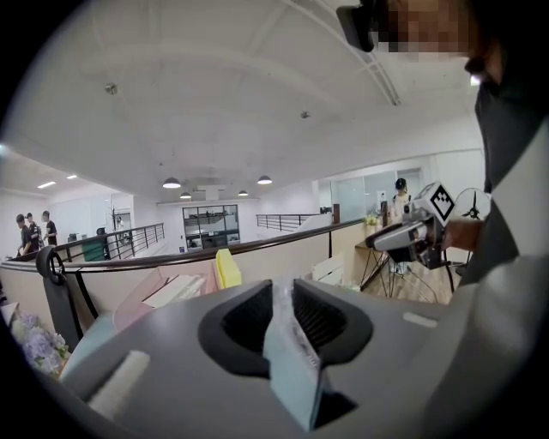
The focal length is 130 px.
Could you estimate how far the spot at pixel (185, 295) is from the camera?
Roughly 29 cm.
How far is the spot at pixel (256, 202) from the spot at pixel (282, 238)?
approx 652 cm
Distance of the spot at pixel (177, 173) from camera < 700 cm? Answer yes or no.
Yes.
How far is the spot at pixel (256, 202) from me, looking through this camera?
It's roughly 723 cm from the lens.
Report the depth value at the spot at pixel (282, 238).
The camera is 90 cm from the spot at pixel (282, 238).
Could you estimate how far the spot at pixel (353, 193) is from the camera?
I'd estimate 483 cm.
